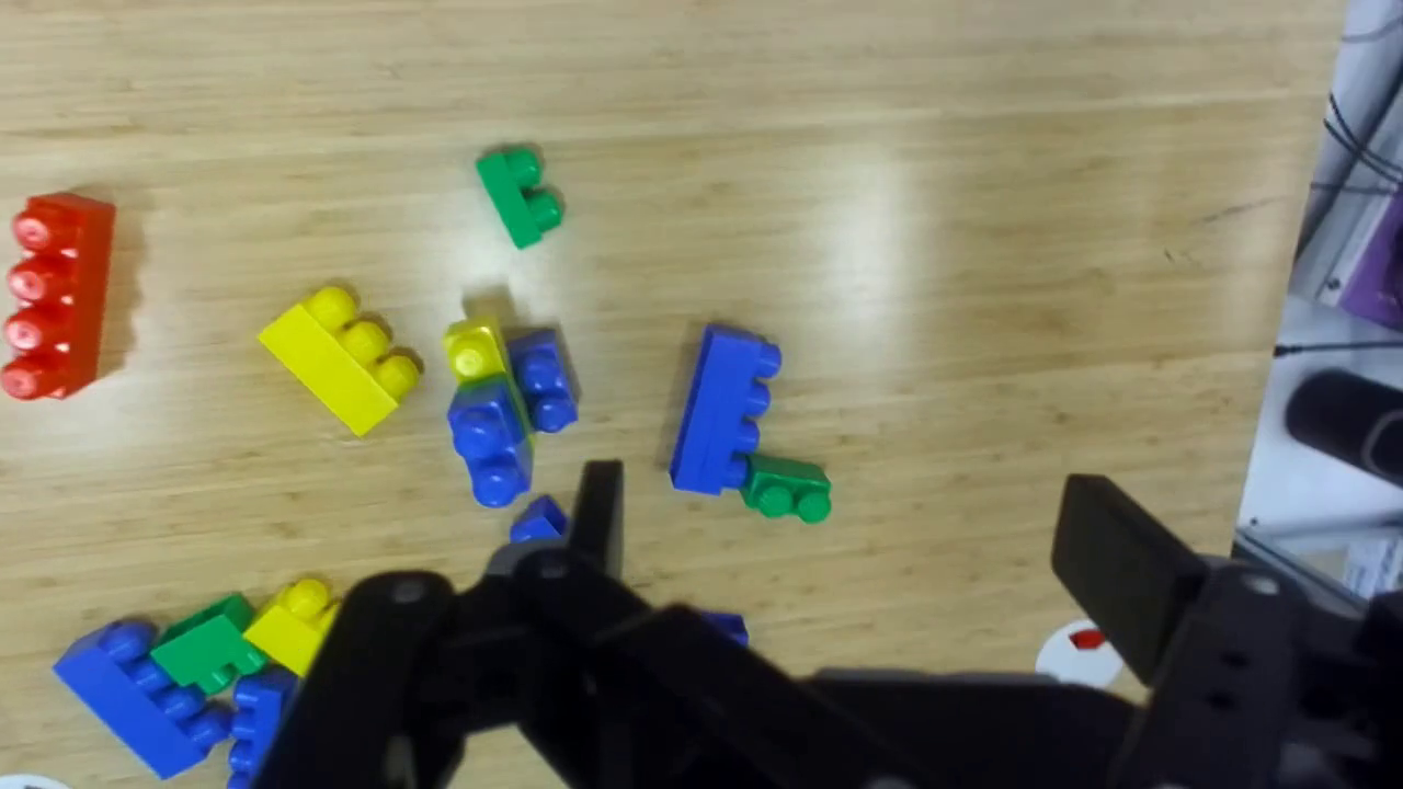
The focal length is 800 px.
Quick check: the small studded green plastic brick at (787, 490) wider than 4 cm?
Yes

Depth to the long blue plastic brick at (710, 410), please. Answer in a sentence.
The range from the camera to the long blue plastic brick at (710, 410) is 60.0 cm.

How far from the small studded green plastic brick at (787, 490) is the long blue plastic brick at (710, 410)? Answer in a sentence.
Measured in 3D, the distance from the long blue plastic brick at (710, 410) to the small studded green plastic brick at (787, 490) is 8.6 cm.

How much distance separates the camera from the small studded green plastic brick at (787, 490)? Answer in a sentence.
The distance between the lens and the small studded green plastic brick at (787, 490) is 61.3 cm.

